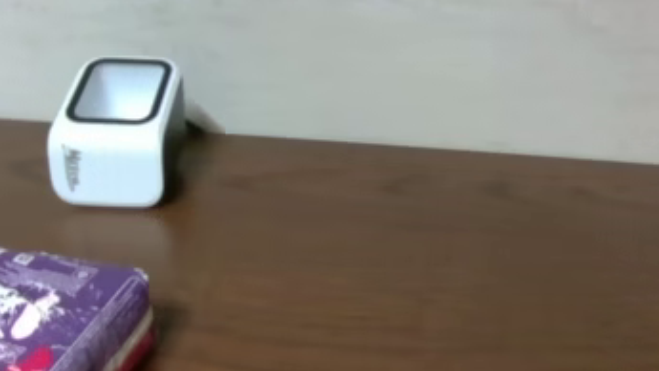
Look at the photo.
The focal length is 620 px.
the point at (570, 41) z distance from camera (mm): 538
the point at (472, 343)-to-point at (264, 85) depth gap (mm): 230
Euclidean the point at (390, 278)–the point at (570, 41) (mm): 278
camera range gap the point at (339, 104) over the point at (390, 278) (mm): 175
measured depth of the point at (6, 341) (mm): 267
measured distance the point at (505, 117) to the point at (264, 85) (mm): 225
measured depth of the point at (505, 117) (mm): 575
